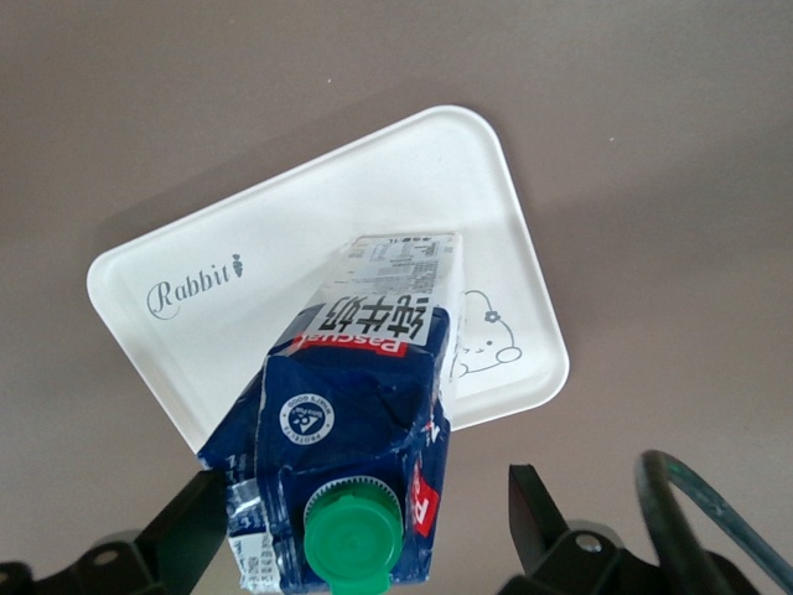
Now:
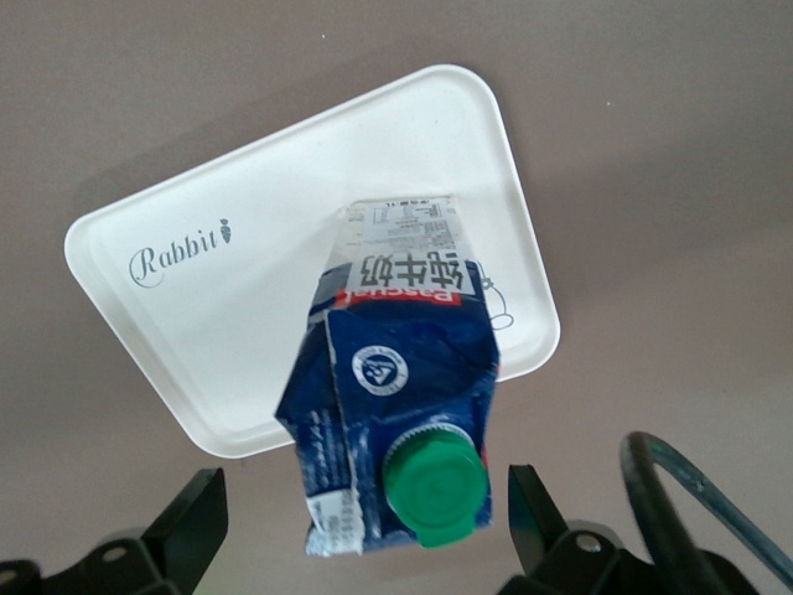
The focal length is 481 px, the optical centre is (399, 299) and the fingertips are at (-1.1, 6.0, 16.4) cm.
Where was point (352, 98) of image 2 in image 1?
[357, 139]
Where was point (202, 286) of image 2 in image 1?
[215, 318]
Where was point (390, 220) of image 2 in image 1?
[387, 257]
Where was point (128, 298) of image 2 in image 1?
[146, 329]
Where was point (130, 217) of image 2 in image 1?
[148, 253]
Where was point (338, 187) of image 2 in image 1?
[345, 223]
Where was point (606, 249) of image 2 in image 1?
[615, 282]
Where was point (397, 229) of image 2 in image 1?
[388, 268]
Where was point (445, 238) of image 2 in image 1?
[428, 280]
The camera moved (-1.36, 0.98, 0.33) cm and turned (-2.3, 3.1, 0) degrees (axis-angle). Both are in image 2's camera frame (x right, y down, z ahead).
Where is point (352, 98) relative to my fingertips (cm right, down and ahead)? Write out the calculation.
In image 1: (357, 139)
Lens distortion: small
With the camera's turn undone = (357, 139) rotated by (2.3, -3.1, 0) degrees = (330, 116)
Parallax in x = 330 - 352 = -22 px
Pixels from centre = 330 - 399 = -69 px
Depth = (focal length * move right - pixels from centre * move ahead) / parallax = (481 * (-1.36) - (-69) * 0.33) / (-22) = (-654.16 - (-22.77)) / (-22) = -631.39 / (-22) = 28.7 cm
Right of the camera = (x - centre x) * depth / focal length = (352 - 399) * 28.7 / 481 = -2.8 cm
Down from the camera = (y - centre y) * depth / focal length = (98 - 299) * 28.7 / 481 = -12.0 cm
From the fingertips = (right, down, depth) - fingertips = (-2.8, -12.0, 28.7) - (-1.1, 6.0, 16.4) = (-1.7, -18.0, 12.3) cm
Would closing now pinch that exact spot? no
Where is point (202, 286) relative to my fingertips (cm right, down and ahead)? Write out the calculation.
In image 1: (215, 318)
Lens distortion: small
With the camera's turn undone = (215, 318) rotated by (2.3, -3.1, 0) degrees = (185, 299)
Parallax in x = 185 - 202 = -17 px
Pixels from centre = 185 - 399 = -214 px
Depth = (focal length * move right - pixels from centre * move ahead) / parallax = (481 * (-1.36) - (-214) * 0.33) / (-17) = (-654.16 - (-70.62)) / (-17) = -583.54 / (-17) = 34.3 cm
Right of the camera = (x - centre x) * depth / focal length = (202 - 399) * 34.3 / 481 = -14.0 cm
Down from the camera = (y - centre y) * depth / focal length = (286 - 299) * 34.3 / 481 = -0.9 cm
From the fingertips = (right, down, depth) - fingertips = (-14.0, -0.9, 34.3) - (-1.1, 6.0, 16.4) = (-12.9, -6.9, 17.9) cm
Would closing now pinch that exact spot? no
